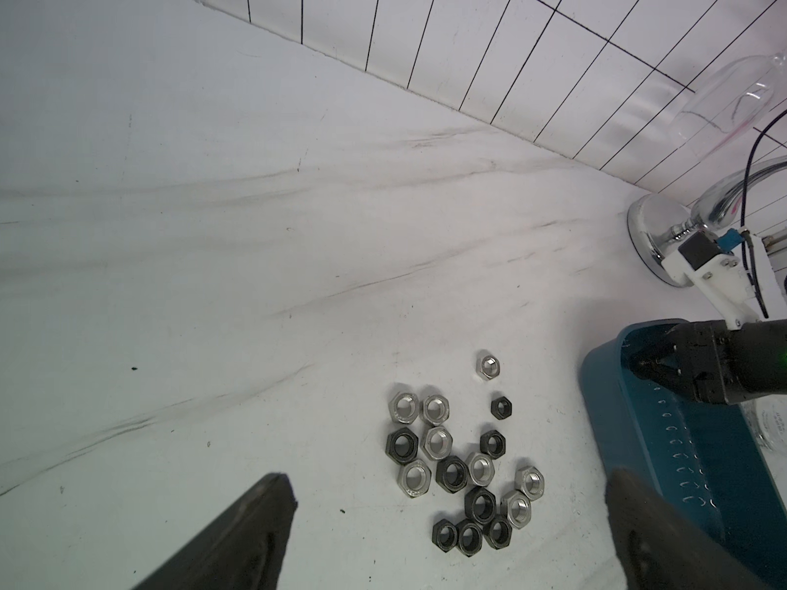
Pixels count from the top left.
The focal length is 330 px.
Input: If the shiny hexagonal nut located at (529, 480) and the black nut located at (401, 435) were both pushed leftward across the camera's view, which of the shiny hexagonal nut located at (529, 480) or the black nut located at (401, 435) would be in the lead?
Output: the black nut
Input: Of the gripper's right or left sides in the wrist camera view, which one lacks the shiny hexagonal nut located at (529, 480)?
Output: left
